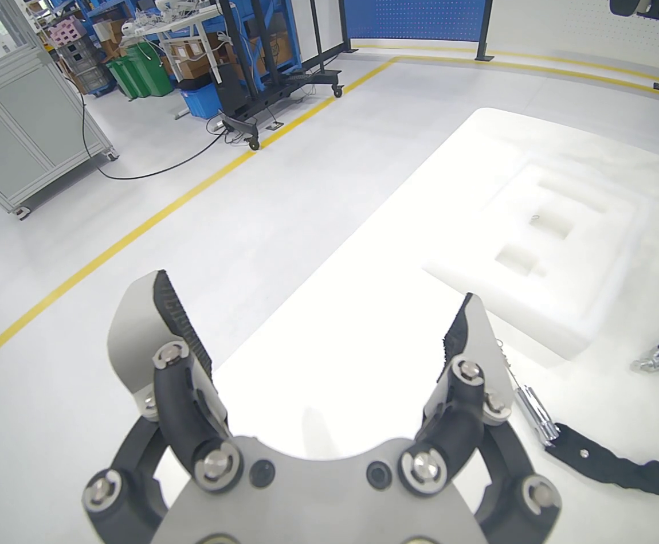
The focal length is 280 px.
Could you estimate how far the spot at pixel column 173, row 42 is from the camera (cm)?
246.6 cm
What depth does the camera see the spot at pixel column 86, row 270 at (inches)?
57.1 in
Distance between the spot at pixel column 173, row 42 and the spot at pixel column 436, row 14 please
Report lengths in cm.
251.7 cm
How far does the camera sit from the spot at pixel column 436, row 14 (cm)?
256.1 cm
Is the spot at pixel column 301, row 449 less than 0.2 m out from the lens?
No
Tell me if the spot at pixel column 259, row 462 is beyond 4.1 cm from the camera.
Yes
